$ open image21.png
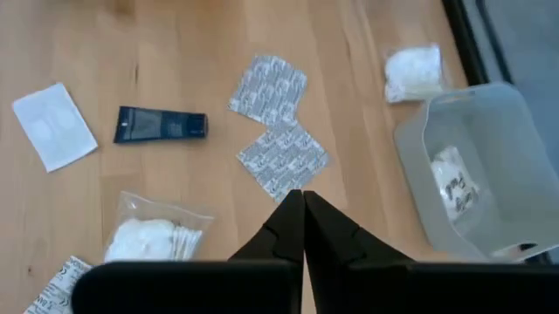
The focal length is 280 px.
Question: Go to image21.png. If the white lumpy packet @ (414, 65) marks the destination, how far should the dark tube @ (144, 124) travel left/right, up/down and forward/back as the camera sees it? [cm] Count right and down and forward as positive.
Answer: (+33.6, -9.0, +6.7)

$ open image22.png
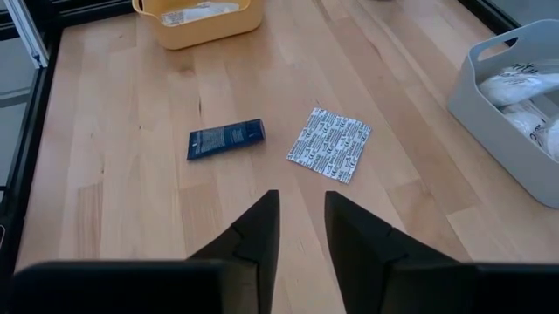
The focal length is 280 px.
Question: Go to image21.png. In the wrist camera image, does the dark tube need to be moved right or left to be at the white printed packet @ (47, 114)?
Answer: left

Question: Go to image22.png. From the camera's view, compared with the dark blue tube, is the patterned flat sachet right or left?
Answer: right

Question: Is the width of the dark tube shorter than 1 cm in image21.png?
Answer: No

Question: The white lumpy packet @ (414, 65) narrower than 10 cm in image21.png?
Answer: Yes

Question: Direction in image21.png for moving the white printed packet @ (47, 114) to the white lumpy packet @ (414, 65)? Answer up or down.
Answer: up

